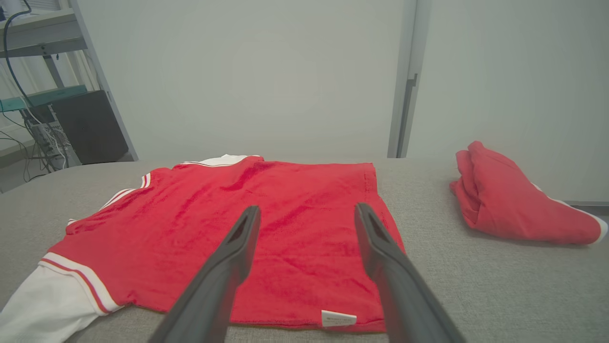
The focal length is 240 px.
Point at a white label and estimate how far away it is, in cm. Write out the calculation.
Position in the image: (338, 317)
Opposite edges: (321, 318), (356, 318)
Apparent span = 356 − 321 = 35 px
Actual span ≈ 2.8 cm
Depth = focal length × actual span ÷ apparent span = 240 × 2.8 ÷ 35 = 19.2 cm
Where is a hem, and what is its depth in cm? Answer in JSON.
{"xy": [285, 327], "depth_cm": 19.9}
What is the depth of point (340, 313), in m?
0.201
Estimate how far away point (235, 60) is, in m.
0.700
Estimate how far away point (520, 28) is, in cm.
56.8
